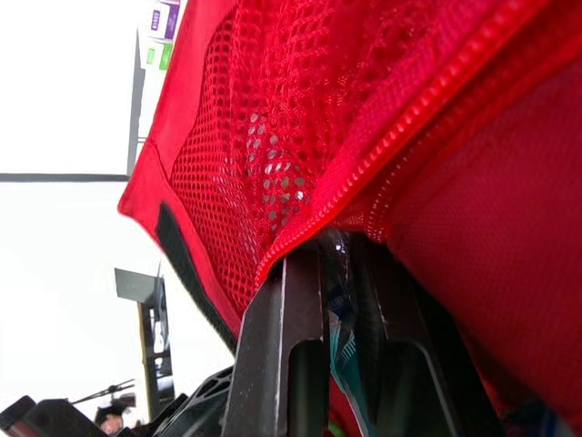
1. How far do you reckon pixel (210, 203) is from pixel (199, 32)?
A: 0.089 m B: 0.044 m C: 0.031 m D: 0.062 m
D
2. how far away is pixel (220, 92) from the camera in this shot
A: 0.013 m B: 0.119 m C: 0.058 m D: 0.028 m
B
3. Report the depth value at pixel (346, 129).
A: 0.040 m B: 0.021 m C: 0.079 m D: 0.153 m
C
